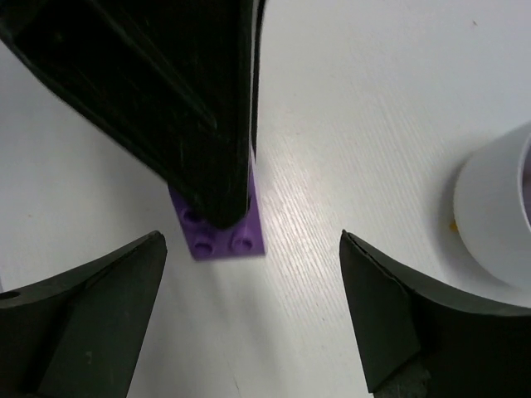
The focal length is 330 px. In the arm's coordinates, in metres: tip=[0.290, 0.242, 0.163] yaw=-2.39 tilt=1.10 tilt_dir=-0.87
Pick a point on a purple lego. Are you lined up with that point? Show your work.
Purple lego: pixel (209, 242)
Going straight down, the gripper lands at: (252, 240)
Error right in the image ≈ -0.018 m
Error up in the image ≈ -0.003 m
Image right, in the arm's axes = (cos(yaw), sin(yaw)) = (cos(-2.39), sin(-2.39)) = (-0.731, -0.683)
Image up, in the arm's axes = (-sin(yaw), cos(yaw)) = (0.683, -0.731)
Move = error right × image right + error up × image up = -0.018 × (-0.731, -0.683) + (-0.003) × (0.683, -0.731) = (0.011, 0.014) m
New position = tip + move = (0.290, 0.242) + (0.011, 0.014) = (0.301, 0.256) m
Distance to move = √(0.011² + 0.014²) = 0.018 m
Lined up (within 0.02 m)? 0.018 < 0.02, so yes
